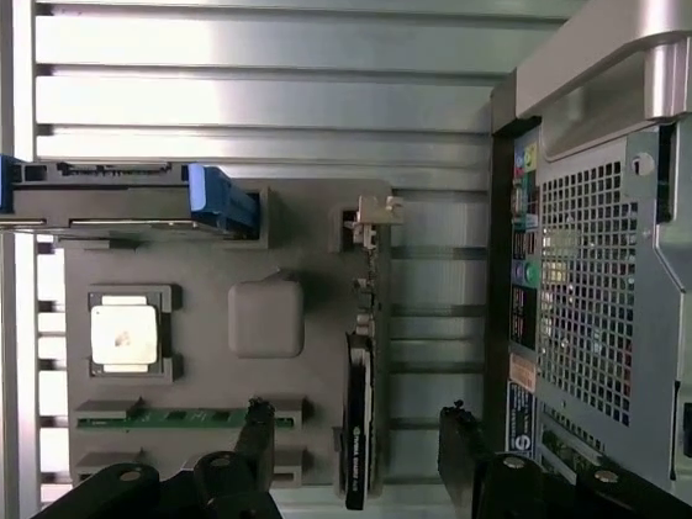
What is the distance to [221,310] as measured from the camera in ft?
1.065

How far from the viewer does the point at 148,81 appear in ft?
1.069

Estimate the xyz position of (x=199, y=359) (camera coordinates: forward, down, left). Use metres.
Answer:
(0.324, 0.068, 0.099)

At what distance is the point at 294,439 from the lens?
0.328 meters

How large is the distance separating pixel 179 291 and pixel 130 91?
0.457 feet

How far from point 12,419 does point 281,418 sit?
18.9 cm

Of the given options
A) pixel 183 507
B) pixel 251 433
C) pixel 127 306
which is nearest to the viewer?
pixel 183 507

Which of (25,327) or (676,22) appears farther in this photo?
(25,327)

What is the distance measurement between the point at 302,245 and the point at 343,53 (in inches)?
5.26

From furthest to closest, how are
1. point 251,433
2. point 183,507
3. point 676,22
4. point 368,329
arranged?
point 368,329, point 676,22, point 251,433, point 183,507

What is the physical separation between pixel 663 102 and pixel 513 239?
14.9 cm

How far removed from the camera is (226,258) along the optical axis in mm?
324

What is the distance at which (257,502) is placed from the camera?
0.084m

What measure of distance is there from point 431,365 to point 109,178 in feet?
0.795

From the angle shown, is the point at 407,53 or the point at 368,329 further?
the point at 407,53

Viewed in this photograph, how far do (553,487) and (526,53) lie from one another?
1.028ft

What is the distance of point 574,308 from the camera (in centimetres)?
24.3

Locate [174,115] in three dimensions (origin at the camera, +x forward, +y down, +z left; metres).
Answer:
(0.327, -0.098, 0.116)

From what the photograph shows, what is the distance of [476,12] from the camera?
333 mm

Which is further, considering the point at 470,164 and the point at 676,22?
the point at 470,164

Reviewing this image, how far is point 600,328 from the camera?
220 millimetres

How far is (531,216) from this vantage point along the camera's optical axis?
0.960 ft

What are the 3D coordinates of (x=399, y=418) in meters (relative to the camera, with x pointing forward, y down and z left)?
(0.338, 0.112, -0.037)
